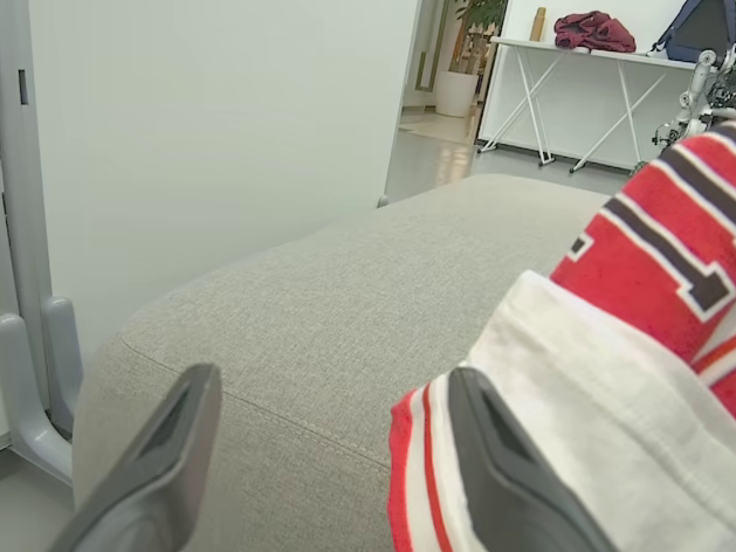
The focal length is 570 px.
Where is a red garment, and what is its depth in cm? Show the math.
Position in the image: (593, 30)
Edges: (554, 27), (629, 33)
Apparent size = sqrt((629 - 554)^2 + (33 - 27)^2) = 75 px
Actual size ≈ 42.2 cm
Distance = focal length * actual size / apparent size = 570 * 42.2 / 75 = 320.7 cm
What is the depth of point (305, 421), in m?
0.39
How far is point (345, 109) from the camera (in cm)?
115.4
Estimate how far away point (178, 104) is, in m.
0.78
